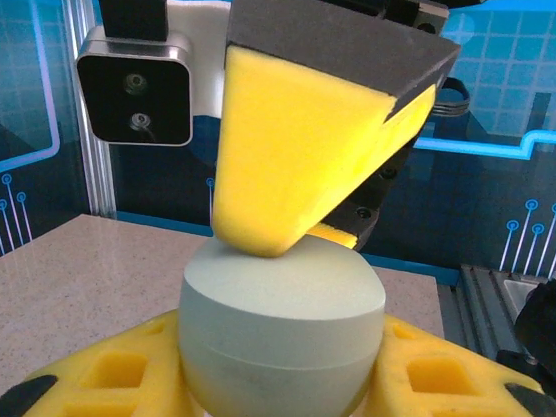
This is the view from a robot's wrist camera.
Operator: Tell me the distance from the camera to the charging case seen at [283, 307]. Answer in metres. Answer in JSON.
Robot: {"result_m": 0.061}
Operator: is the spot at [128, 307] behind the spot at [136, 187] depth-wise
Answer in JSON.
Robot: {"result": false}
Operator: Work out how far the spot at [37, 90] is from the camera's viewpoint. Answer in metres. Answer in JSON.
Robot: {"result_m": 0.661}
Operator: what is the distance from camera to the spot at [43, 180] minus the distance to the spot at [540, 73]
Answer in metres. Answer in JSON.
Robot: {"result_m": 0.160}
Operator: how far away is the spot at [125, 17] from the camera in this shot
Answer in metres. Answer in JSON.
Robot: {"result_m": 0.135}
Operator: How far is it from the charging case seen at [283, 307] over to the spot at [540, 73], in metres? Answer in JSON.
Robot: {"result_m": 0.645}
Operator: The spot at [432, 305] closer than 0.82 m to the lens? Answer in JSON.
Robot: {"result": true}
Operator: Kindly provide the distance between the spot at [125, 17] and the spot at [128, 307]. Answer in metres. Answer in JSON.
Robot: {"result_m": 0.478}
